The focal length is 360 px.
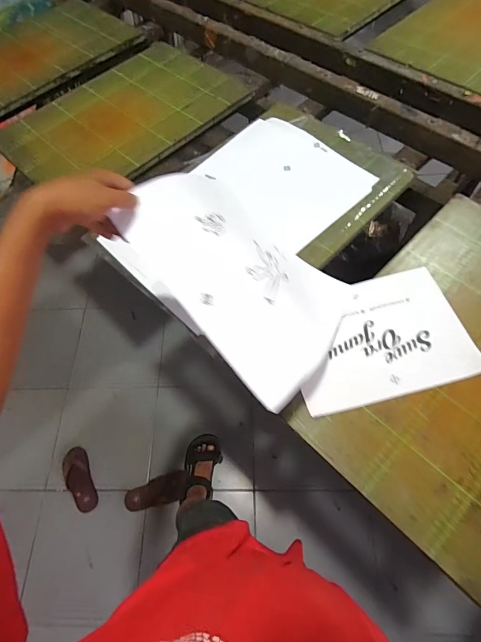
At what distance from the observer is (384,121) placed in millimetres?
830

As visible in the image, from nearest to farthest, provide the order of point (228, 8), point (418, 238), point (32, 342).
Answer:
point (418, 238)
point (228, 8)
point (32, 342)

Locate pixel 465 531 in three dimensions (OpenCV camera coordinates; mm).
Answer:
(291, 273, 482)

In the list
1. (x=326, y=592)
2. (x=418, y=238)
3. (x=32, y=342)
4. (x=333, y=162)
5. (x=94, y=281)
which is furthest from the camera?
(x=94, y=281)

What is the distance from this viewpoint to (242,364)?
0.456 meters

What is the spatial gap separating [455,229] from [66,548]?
151.1 centimetres

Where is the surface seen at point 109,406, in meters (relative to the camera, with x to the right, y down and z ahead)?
(-0.555, 0.362, 1.516)

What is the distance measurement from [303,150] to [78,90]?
0.663 m

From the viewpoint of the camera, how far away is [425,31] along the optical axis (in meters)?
1.018

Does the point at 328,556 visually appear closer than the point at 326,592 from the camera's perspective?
No

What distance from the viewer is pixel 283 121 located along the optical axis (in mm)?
864

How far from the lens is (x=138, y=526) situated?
1.303m

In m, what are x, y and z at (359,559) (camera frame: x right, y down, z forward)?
(0.396, 0.798, 1.235)

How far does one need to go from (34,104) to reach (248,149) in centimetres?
63.4

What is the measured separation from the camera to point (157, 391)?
1527mm

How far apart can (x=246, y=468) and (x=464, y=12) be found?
62.87 inches

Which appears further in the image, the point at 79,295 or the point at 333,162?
the point at 79,295

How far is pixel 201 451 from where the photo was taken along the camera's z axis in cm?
132.0

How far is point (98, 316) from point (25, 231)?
4.548 feet

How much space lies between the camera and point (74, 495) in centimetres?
131.4

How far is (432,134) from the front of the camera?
79.5cm

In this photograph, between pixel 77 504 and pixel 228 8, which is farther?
pixel 77 504

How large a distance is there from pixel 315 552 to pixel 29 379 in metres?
1.250
